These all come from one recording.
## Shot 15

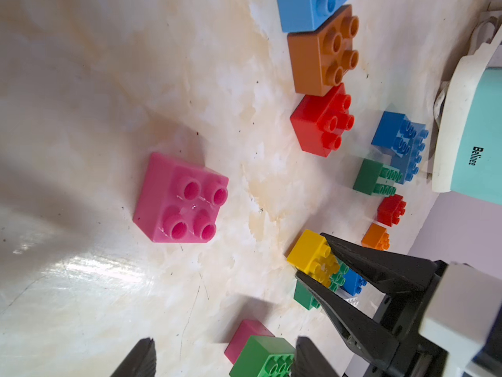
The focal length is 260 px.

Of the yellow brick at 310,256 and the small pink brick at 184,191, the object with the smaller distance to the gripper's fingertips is the small pink brick.
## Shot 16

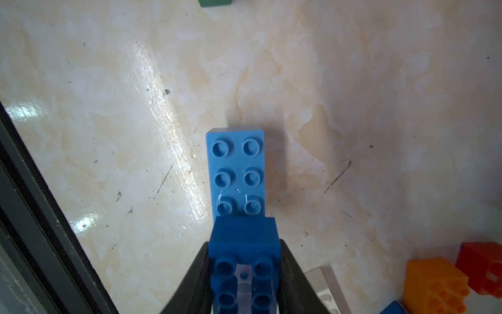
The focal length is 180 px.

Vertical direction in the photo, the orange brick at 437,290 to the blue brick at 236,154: up.
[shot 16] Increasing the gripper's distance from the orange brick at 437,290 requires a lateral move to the left.
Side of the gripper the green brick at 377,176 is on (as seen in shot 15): right
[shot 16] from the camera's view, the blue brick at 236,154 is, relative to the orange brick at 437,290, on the left.
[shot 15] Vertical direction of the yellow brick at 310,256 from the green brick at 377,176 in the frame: down
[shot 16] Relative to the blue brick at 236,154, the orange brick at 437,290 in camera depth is farther.
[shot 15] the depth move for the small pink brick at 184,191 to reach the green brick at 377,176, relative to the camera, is farther
